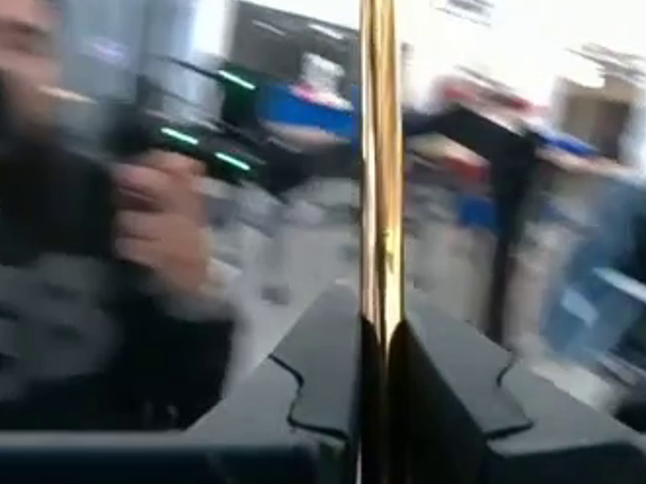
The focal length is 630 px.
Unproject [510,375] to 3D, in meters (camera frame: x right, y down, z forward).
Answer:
(0.021, 0.015, 0.072)

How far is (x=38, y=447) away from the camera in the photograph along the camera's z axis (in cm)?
3.5

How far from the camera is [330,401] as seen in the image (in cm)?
6.6

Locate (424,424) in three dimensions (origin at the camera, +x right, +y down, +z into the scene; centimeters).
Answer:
(1.3, 2.3, 8.2)

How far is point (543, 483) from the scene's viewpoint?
5.1 centimetres

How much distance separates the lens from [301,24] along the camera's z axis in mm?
3194

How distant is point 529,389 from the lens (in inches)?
2.73

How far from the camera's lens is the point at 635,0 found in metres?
3.233

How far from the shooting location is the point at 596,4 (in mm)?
3243

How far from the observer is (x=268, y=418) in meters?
0.062

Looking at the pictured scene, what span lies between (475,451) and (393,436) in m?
0.023

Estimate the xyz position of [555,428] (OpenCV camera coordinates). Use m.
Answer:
(0.022, 0.018, 0.062)

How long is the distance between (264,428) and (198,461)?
0.026 metres

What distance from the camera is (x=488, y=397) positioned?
0.068m
